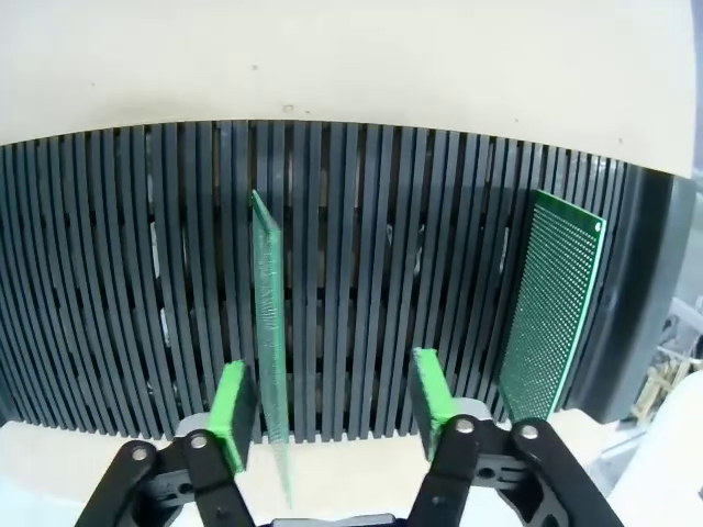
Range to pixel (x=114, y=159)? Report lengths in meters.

0.15 m.

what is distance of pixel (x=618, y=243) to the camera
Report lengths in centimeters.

21 cm.

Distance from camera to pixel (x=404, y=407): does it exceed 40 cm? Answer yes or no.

No.

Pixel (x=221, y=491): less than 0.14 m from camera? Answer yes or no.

Yes.

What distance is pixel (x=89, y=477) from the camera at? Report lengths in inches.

9 in.

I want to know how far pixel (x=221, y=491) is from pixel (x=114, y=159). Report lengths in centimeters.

15 cm.

